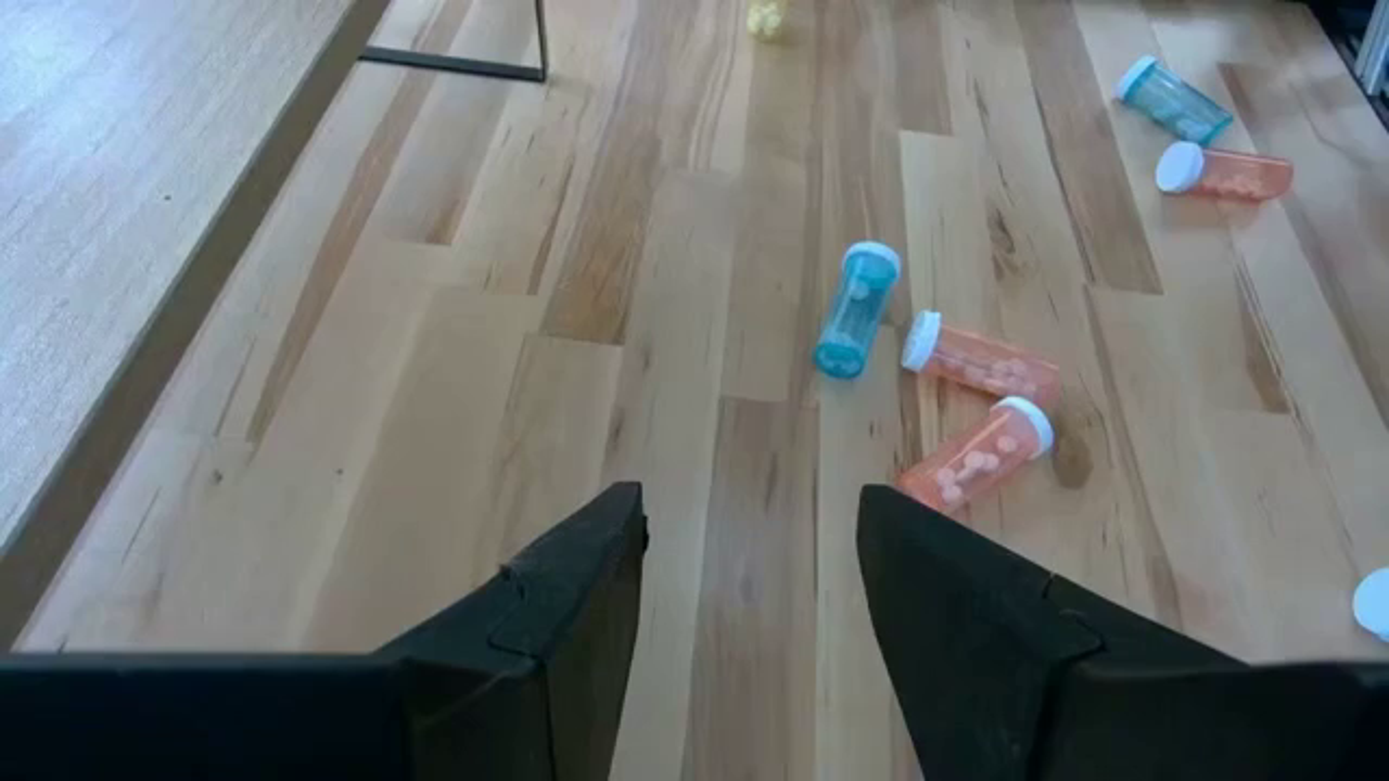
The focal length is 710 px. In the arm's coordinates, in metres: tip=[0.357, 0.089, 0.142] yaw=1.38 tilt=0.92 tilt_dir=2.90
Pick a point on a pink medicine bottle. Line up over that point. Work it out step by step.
Pink medicine bottle: at (982, 456)
Going straight down, the gripper lands at: (701, 700)
Gap right in the image ≈ 0.114 m
Gap up in the image ≈ 0.091 m
Image right, in the arm's axes = (cos(yaw), sin(yaw)) = (cos(1.38), sin(1.38)) = (0.190, 0.982)
Image up, in the arm's axes = (-sin(yaw), cos(yaw)) = (-0.982, 0.190)
Move = gap right · image right + gap up · image up = 0.114 · (0.190, 0.982) + 0.091 · (-0.982, 0.190) = (-0.068, 0.129) m
Goal = tip + move = (0.357, 0.089) + (-0.068, 0.129) = (0.289, 0.218) m
Distance to move = √((-0.068)² + 0.129²) = 0.146 m
Lined up before moving (within 0.02 m)? 0.146 ≥ 0.02, so no
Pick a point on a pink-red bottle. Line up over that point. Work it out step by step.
Pink-red bottle: at (1199, 172)
Going straight down, the gripper lands at: (701, 700)
Gap right in the image ≈ 0.269 m
Gap up in the image ≈ 0.265 m
Image right, in the arm's axes = (cos(yaw), sin(yaw)) = (cos(1.38), sin(1.38)) = (0.190, 0.982)
Image up, in the arm's axes = (-sin(yaw), cos(yaw)) = (-0.982, 0.190)
Move = gap right · image right + gap up · image up = 0.269 · (0.190, 0.982) + 0.265 · (-0.982, 0.190) = (-0.209, 0.315) m
Goal = tip + move = (0.357, 0.089) + (-0.209, 0.315) = (0.148, 0.404) m
Distance to move = √((-0.209)² + 0.315²) = 0.378 m
Lined up before moving (within 0.02 m)? 0.378 ≥ 0.02, so no
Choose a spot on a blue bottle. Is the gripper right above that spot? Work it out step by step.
Blue bottle: at (871, 259)
Going straight down, the gripper lands at: (701, 700)
Gap right in the image ≈ 0.076 m
Gap up in the image ≈ 0.184 m
Image right, in the arm's axes = (cos(yaw), sin(yaw)) = (cos(1.38), sin(1.38)) = (0.190, 0.982)
Image up, in the arm's axes = (-sin(yaw), cos(yaw)) = (-0.982, 0.190)
Move = gap right · image right + gap up · image up = 0.076 · (0.190, 0.982) + 0.184 · (-0.982, 0.190) = (-0.166, 0.110) m
Goal = tip + move = (0.357, 0.089) + (-0.166, 0.110) = (0.191, 0.199) m
Distance to move = √((-0.166)² + 0.110²) = 0.199 m
Lined up (within 0.02 m)? 0.199 ≥ 0.02, so no
